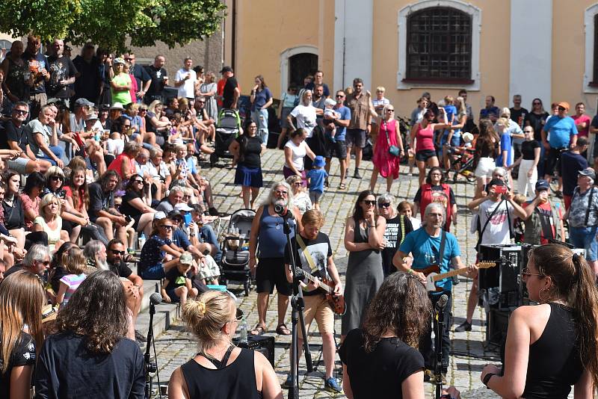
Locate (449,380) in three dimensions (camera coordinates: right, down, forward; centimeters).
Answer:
(141, 170, 1021)

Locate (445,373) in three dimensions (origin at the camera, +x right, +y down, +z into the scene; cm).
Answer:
(139, 165, 1028)

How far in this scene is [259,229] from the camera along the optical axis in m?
11.4

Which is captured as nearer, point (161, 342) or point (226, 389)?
point (226, 389)

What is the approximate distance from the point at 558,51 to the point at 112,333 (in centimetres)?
2341

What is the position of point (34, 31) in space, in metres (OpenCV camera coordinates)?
(-3.98, -2.53, 16.33)

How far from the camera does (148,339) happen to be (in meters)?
7.00

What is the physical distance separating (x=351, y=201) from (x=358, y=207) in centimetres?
906

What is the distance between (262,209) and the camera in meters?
11.5

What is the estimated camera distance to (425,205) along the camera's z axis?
45.8ft

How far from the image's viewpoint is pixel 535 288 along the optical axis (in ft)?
17.0

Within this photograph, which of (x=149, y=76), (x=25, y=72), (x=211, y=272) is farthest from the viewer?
(x=149, y=76)

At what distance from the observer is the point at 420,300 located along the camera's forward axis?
516cm

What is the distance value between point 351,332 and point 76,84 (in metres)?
15.2

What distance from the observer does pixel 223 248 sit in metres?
14.3

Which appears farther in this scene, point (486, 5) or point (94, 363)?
point (486, 5)

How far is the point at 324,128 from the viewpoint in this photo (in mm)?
20891

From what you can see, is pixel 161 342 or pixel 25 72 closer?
pixel 161 342

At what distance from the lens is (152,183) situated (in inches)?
631

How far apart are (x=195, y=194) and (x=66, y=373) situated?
12.0m

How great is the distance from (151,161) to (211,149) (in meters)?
5.52

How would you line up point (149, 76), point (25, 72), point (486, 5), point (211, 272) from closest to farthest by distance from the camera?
point (211, 272) < point (25, 72) < point (149, 76) < point (486, 5)

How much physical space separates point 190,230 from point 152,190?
2.16 metres
